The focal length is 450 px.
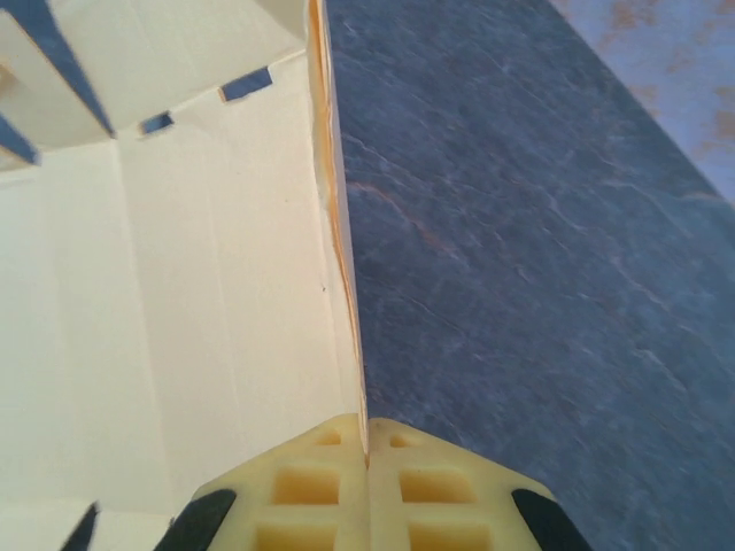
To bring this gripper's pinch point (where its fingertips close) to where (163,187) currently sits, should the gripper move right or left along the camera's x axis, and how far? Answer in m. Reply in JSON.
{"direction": "left", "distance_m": 0.071}

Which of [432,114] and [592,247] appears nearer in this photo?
[592,247]

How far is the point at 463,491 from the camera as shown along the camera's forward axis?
0.229 ft

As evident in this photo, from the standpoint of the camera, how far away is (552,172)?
0.346 m

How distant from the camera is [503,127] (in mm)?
360

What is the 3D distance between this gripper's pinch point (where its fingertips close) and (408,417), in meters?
0.163

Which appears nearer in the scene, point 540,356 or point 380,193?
point 540,356

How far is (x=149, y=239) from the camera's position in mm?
152

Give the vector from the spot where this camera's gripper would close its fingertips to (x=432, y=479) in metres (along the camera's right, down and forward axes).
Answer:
(0.009, -0.002, -0.022)

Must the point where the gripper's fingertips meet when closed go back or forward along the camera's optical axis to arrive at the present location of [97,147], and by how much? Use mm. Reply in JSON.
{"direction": "forward", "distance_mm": 58}

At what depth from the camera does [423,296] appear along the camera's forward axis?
28.3 cm

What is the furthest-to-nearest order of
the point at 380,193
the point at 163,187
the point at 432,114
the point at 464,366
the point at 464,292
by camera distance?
the point at 432,114
the point at 380,193
the point at 464,292
the point at 464,366
the point at 163,187

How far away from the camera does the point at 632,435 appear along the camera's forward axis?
0.856 ft

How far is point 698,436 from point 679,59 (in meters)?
0.309

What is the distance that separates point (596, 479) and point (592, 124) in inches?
10.99

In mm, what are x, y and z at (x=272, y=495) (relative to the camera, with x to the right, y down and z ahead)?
(-15, 33, 66)

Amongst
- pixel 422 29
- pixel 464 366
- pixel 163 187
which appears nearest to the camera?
pixel 163 187

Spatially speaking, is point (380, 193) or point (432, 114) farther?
point (432, 114)

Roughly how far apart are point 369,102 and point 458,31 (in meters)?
0.132

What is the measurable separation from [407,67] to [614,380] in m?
0.287

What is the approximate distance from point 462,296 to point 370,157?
0.400 feet

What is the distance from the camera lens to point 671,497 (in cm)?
24.8

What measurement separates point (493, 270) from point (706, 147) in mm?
244

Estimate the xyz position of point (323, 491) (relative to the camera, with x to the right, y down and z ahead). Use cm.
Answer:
(-0.8, 3.6, 7.2)

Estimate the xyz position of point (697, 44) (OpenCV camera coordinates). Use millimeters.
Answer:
(266, -186, 364)

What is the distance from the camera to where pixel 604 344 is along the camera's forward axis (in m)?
0.285

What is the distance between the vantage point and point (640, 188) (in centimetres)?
35.1
